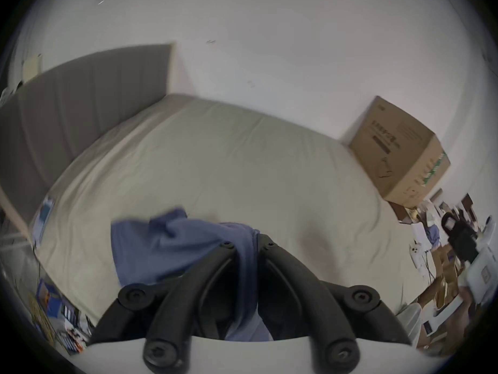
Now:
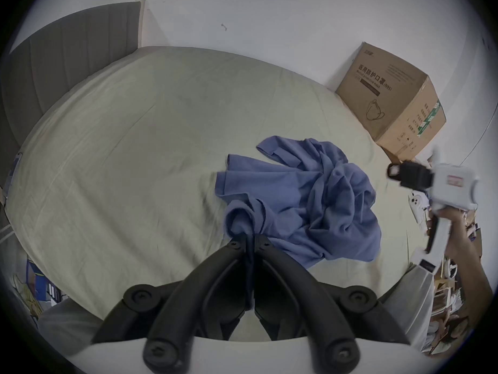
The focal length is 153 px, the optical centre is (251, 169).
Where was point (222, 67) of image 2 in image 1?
[253, 136]
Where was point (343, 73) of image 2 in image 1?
[357, 127]
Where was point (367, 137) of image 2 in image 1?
[376, 196]
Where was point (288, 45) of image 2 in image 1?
[309, 104]
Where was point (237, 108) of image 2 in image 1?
[273, 194]
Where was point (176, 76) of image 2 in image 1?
[216, 149]
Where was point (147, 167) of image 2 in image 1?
hidden
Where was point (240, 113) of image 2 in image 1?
[276, 200]
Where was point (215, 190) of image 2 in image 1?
hidden
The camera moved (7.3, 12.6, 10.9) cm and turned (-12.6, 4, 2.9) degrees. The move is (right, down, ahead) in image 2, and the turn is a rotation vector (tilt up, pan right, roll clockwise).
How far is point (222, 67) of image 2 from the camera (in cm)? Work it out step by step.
In image 1: (253, 136)
Lens distortion: too large to triangulate
Estimated depth ≈ 55.0 cm
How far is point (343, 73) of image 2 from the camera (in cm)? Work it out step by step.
In image 1: (357, 127)
Lens distortion: too large to triangulate
Estimated depth ≈ 88.2 cm
